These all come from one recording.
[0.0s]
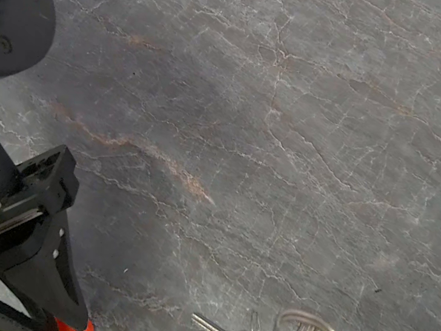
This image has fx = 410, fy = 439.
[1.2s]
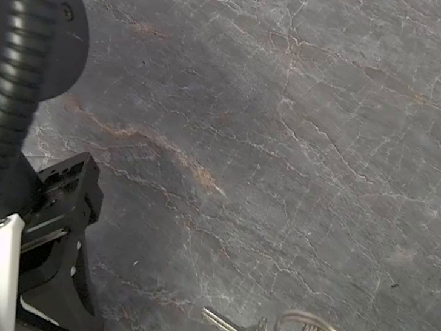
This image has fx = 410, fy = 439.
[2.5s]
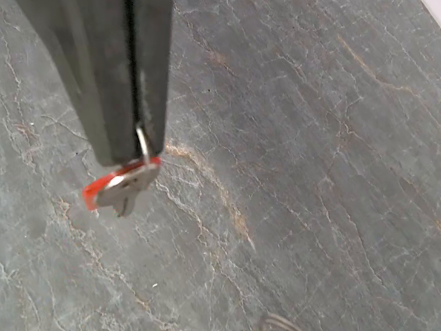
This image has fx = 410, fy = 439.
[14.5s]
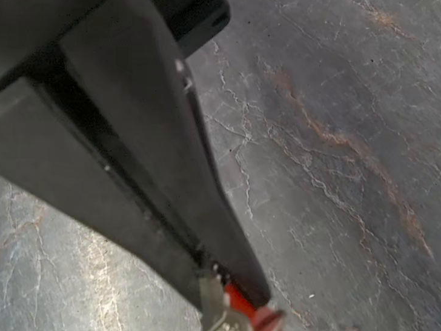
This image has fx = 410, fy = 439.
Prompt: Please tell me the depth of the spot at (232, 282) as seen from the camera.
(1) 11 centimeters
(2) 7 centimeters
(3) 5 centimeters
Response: 1

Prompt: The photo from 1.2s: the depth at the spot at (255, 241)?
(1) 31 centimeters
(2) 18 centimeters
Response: 1

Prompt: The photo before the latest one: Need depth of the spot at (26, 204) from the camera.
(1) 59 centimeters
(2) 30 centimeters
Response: 2

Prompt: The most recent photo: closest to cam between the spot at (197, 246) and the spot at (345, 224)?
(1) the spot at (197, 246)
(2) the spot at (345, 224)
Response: 1

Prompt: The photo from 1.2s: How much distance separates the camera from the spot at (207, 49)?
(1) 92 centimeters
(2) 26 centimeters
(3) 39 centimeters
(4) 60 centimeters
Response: 3

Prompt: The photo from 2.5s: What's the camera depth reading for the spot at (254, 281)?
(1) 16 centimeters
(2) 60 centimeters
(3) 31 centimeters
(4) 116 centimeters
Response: 3

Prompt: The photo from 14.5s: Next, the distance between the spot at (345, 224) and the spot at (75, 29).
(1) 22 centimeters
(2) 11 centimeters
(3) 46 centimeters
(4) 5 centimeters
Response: 1

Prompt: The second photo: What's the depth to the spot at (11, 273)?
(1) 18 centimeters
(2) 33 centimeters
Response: 1

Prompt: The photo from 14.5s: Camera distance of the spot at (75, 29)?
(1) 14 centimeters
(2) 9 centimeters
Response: 2

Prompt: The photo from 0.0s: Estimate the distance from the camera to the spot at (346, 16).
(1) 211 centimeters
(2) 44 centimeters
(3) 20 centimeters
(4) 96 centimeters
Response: 2

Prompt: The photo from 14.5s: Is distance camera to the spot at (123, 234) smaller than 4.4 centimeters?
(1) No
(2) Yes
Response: 1

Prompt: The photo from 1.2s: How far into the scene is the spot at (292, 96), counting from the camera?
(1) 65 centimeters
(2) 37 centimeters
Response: 2

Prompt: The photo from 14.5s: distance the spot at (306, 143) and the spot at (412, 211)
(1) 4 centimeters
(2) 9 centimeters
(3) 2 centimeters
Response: 2

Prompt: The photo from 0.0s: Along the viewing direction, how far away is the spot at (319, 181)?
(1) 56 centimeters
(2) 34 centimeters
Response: 2

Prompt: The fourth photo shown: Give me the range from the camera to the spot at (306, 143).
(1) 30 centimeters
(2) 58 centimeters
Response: 1

